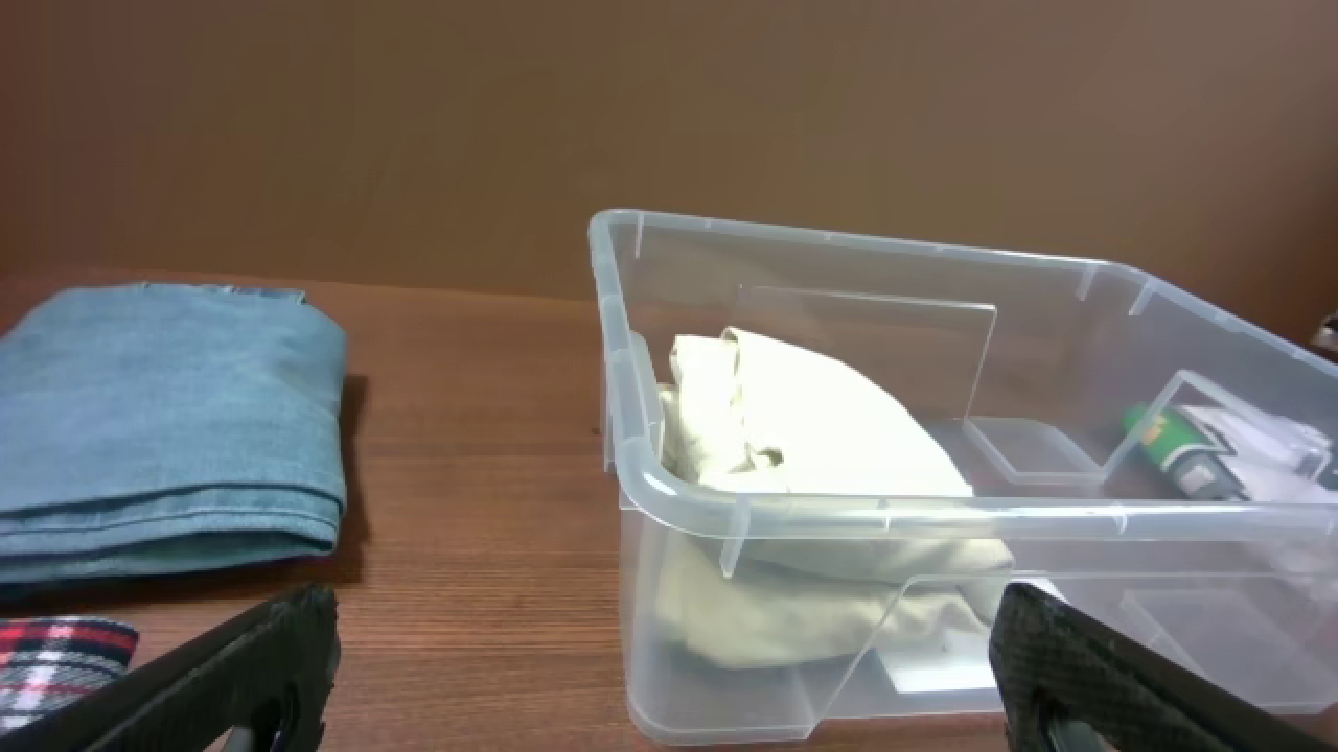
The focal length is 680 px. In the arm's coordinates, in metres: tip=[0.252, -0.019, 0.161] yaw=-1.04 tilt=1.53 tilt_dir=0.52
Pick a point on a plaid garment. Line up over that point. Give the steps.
Plaid garment: pixel (67, 650)
Going straight down, the gripper lands: below the image
Error right in the image: about -0.173 m
Error up in the image: about 0.077 m
Image right, in the arm's axes = (cos(yaw), sin(yaw)) = (cos(-1.04), sin(-1.04)) = (0.506, -0.862)
Image up, in the arm's axes = (-sin(yaw), cos(yaw)) = (0.862, 0.506)
Move = error right * image right + error up * image up = -0.173 * (0.506, -0.862) + 0.077 * (0.862, 0.506) = (-0.021, 0.188) m
Goal = tip + move = (0.252, -0.019) + (-0.021, 0.188) = (0.231, 0.169) m
Length of the move = sqrt((-0.021)^2 + 0.188^2) = 0.189 m
Lined up before the move (within 0.02 m)? 0.189 >= 0.02, so no
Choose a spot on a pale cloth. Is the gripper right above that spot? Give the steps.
Pale cloth: pixel (782, 427)
Going straight down, the gripper lands: below the image
Error right in the image: about 0.072 m
Error up in the image: about 0.221 m
Image right, in the arm's axes = (cos(yaw), sin(yaw)) = (cos(-1.04), sin(-1.04)) = (0.506, -0.862)
Image up, in the arm's axes = (-sin(yaw), cos(yaw)) = (0.862, 0.506)
Move = error right * image right + error up * image up = 0.072 * (0.506, -0.862) + 0.221 * (0.862, 0.506) = (0.227, 0.050) m
Goal = tip + move = (0.252, -0.019) + (0.227, 0.050) = (0.479, 0.031) m
Length of the move = sqrt(0.227^2 + 0.050^2) = 0.232 m
Lined up (within 0.02 m)? 0.232 >= 0.02, so no
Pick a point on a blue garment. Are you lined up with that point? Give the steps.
Blue garment: pixel (174, 379)
Going straight down, the gripper lands: below the image
Error right in the image: about -0.235 m
Error up in the image: about 0.230 m
Image right, in the arm's axes = (cos(yaw), sin(yaw)) = (cos(-1.04), sin(-1.04)) = (0.506, -0.862)
Image up, in the arm's axes = (-sin(yaw), cos(yaw)) = (0.862, 0.506)
Move = error right * image right + error up * image up = -0.235 * (0.506, -0.862) + 0.230 * (0.862, 0.506) = (0.079, 0.319) m
Goal = tip + move = (0.252, -0.019) + (0.079, 0.319) = (0.331, 0.300) m
Length of the move = sqrt(0.079^2 + 0.319^2) = 0.329 m
Lined up (within 0.02 m)? 0.329 >= 0.02, so no
